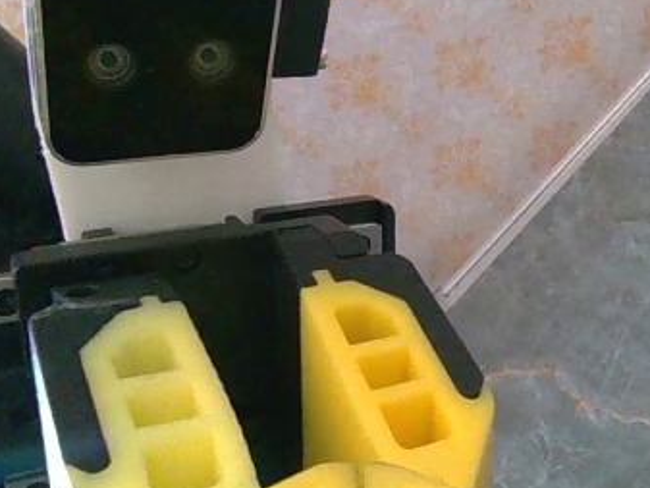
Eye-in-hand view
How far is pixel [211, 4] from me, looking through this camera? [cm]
Approximately 13.9 centimetres.
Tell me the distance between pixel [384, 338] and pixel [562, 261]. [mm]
~434 millimetres
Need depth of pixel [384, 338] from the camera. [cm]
Roughly 14.0 centimetres.
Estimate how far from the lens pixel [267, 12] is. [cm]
It's 14.4 centimetres away.
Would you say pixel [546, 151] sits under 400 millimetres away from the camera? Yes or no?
No
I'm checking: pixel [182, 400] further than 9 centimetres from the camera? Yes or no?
Yes
